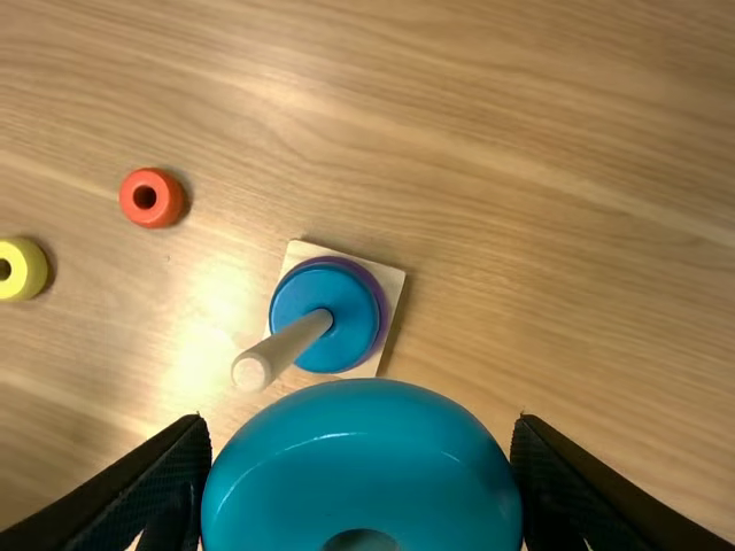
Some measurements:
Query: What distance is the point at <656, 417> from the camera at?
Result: The camera sees the point at <656, 417> at a depth of 315 millimeters.
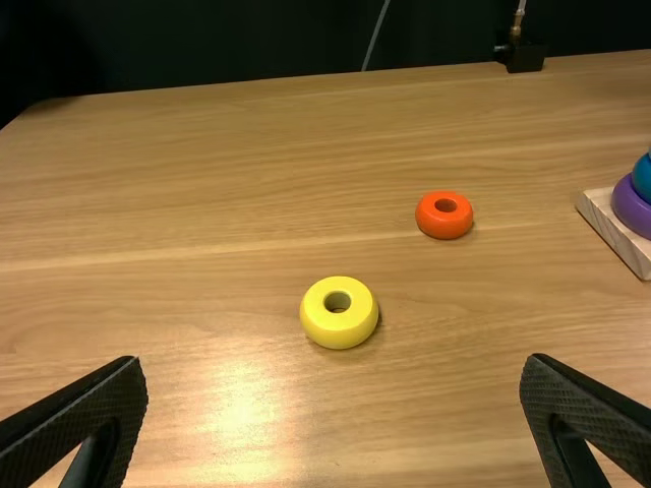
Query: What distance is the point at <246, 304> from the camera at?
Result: The camera sees the point at <246, 304> at a depth of 270 millimeters.
